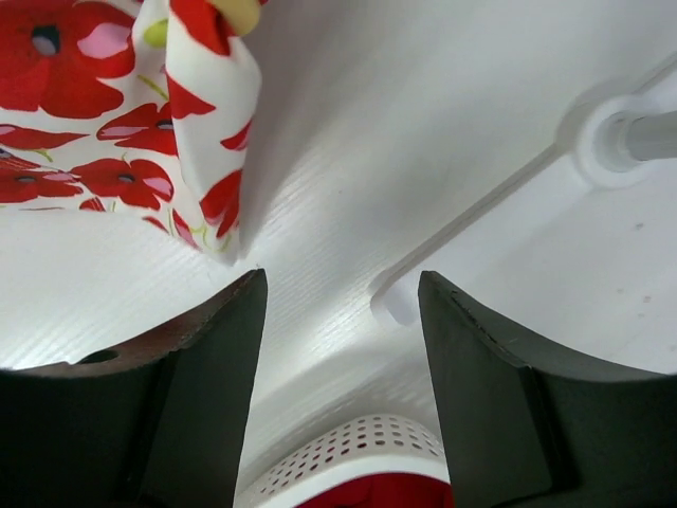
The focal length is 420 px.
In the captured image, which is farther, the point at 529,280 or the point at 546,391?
the point at 529,280

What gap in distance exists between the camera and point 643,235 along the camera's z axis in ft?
0.96

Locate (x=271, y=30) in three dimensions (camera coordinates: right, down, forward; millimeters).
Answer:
(-48, -150, 274)

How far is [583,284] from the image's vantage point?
0.971ft

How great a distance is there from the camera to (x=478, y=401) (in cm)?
9.3

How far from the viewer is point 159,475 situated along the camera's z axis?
0.246 feet

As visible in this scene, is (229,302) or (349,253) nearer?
(229,302)

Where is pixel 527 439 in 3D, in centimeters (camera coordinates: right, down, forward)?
(3.1, 3.1, 7.0)

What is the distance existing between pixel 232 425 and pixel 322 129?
0.699 ft

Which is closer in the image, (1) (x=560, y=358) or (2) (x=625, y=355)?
(1) (x=560, y=358)

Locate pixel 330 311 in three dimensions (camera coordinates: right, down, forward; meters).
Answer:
(-0.009, 0.040, 0.296)

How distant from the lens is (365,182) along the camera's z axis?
0.937ft

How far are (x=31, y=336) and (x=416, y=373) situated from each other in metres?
0.28

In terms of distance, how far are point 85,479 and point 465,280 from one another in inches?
10.01

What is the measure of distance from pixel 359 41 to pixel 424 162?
9.2 cm

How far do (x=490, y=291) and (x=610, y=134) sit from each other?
5.04 inches

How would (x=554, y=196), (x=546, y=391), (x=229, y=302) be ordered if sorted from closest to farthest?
(x=546, y=391) → (x=229, y=302) → (x=554, y=196)

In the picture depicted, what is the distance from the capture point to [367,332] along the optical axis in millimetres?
299

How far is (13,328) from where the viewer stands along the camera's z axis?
290 mm

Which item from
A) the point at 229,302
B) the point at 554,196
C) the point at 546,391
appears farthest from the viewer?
the point at 554,196

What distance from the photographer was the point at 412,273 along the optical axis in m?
0.28

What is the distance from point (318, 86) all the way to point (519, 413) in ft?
0.84

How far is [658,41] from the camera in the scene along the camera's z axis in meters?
0.28
